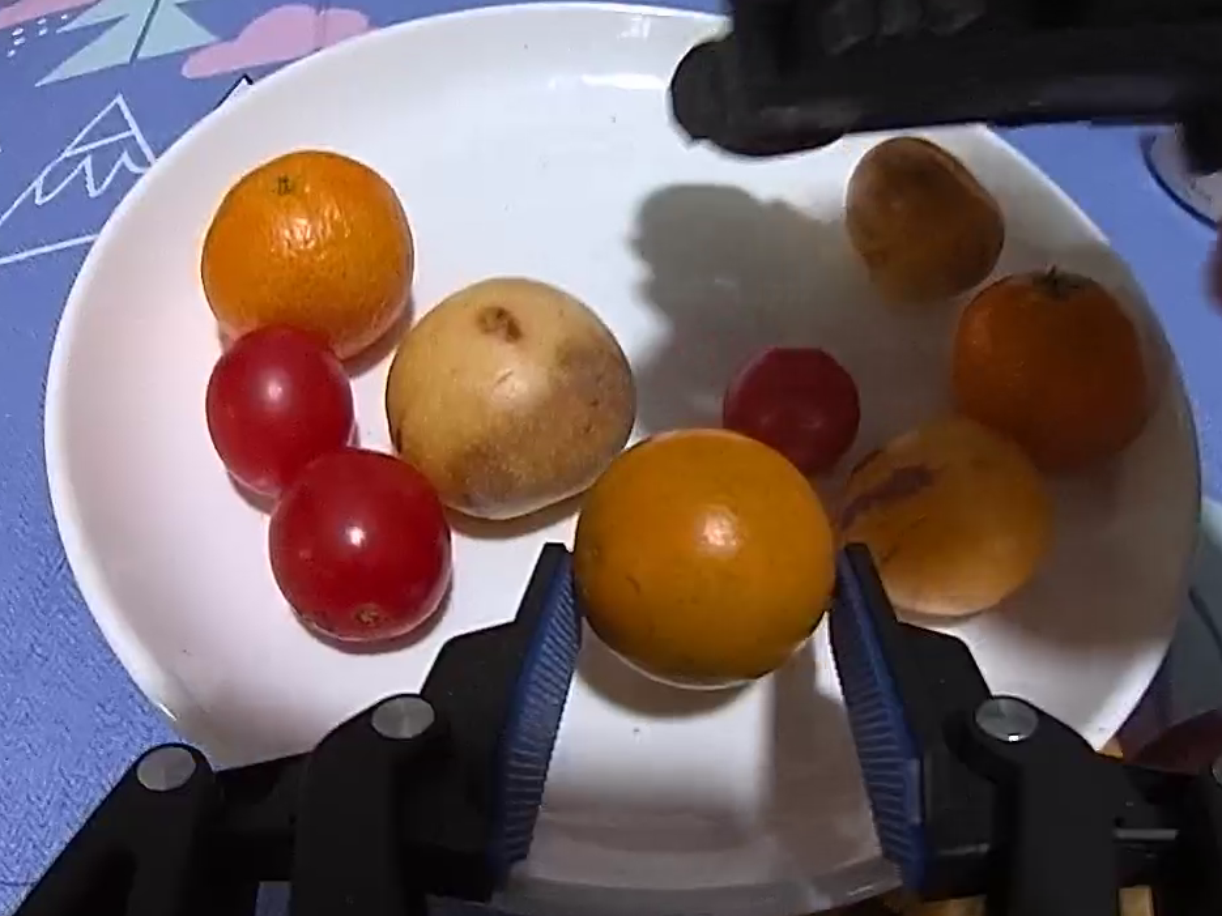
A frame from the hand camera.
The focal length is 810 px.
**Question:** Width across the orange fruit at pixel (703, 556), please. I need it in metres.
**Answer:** Looks like 0.036 metres.

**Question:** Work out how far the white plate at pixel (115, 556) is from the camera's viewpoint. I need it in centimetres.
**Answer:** 10.1 centimetres, roughly.

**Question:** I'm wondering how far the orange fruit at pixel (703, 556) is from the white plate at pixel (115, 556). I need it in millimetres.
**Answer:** They're about 94 millimetres apart.

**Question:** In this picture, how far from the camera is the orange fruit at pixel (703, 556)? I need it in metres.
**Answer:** Approximately 0.100 metres.

